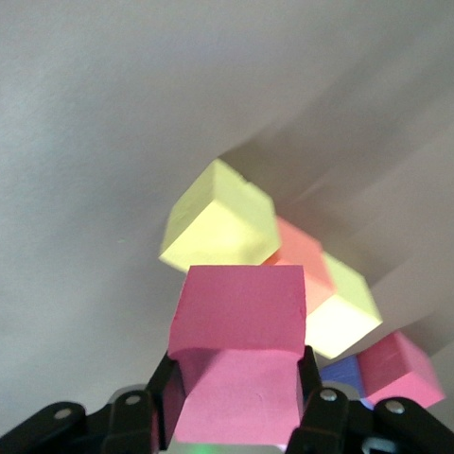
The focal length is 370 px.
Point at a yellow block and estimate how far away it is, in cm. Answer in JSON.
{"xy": [340, 322], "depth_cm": 30.5}
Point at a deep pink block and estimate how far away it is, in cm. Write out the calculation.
Position in the image: (239, 319)
Edge pixels: (169, 355), (302, 355)
Apparent span = 302 − 169 = 133 px
True span ≈ 5.0 cm
Distance = focal length × true span ÷ apparent span = 370 × 5.0 ÷ 133 = 13.9 cm
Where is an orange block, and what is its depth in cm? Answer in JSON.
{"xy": [301, 250], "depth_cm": 29.5}
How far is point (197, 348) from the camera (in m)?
0.137
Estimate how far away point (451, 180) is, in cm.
30.6
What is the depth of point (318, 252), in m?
0.318
